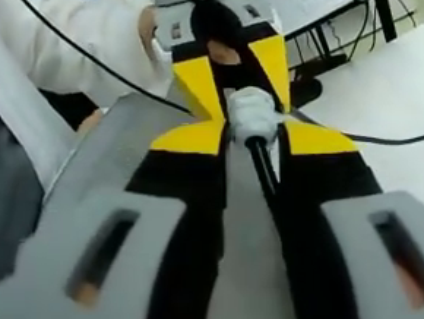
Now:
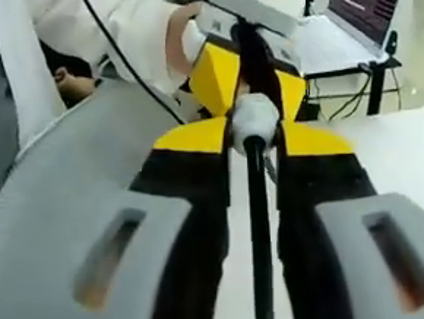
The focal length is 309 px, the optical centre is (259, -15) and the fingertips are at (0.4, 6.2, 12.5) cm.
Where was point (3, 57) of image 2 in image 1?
out of view
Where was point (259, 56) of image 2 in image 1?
[229, 35]
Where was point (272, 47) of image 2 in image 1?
[237, 11]
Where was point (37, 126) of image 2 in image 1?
[55, 162]
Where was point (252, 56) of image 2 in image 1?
[221, 37]
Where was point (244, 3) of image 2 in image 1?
out of view
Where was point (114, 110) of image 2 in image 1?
[127, 124]
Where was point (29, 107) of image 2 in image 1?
[41, 147]
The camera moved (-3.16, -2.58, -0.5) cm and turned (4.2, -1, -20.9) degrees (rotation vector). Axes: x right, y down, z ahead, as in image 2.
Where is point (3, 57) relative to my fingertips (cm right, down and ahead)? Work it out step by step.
In image 1: out of view, so can't triangulate
Depth by eye ≈ 18.1 cm
Right of the camera ≈ -20.8 cm
Down from the camera ≈ 5.9 cm
Offset = (right, down, depth) - fingertips = (-20.8, 5.9, 18.1) - (0.4, 6.2, 12.5) = (-21.2, -0.3, 5.6) cm
Between the fingers? no
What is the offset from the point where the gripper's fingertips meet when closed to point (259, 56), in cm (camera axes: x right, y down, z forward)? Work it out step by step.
In image 1: (229, 35)
Lens distortion: small
Corrected for the turn = (229, 35) rotated by (-4.2, 1, 20.9) degrees = (214, 45)
Parallax in x = 214 - 259 = -45 px
Pixels from centre = 214 - 259 = -45 px
Depth = (focal length · move right - pixels from centre · move ahead) / parallax = (309 · (-3.16) - (-45) · (-0.5)) / (-45) = (-976.44 - 22.5) / (-45) = -998.94 / (-45) = 22.2 cm
Right of the camera = (x - centre x) · depth / focal length = (259 - 259) · 22.2 / 309 = 0.0 cm
Down from the camera = (y - centre y) · depth / focal length = (56 - (-15)) · 22.2 / 309 = 5.1 cm
Offset = (right, down, depth) - fingertips = (0.0, 5.1, 22.2) - (0.4, 6.2, 12.5) = (-0.4, -1.1, 9.7) cm
Between the fingers? no
